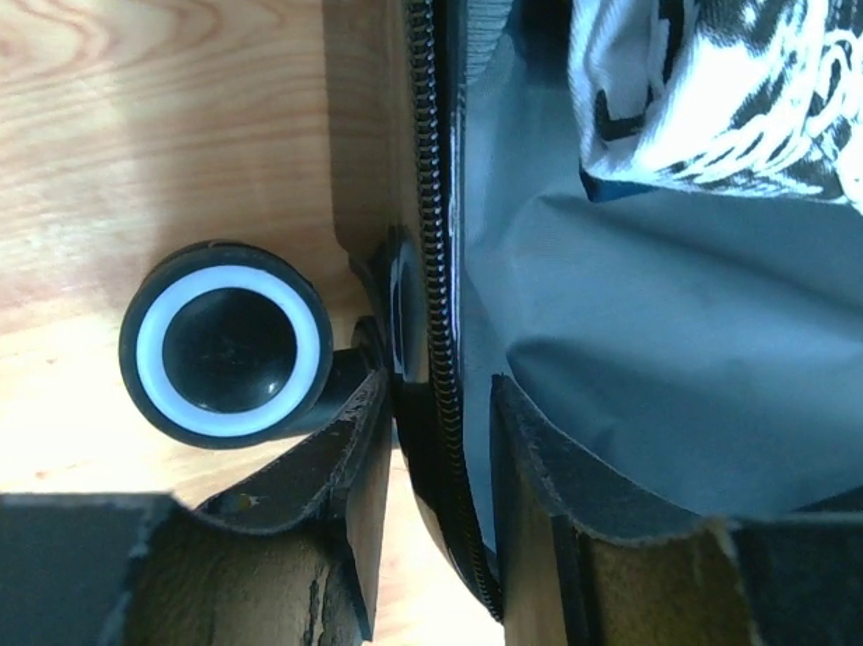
**Question:** For someone being photographed and looking back at this camera, is the wheel on their left or right?
**Answer:** right

**Question:** If the image were rotated 180 degrees, which side would the wheel be on, left or right?
**Answer:** right

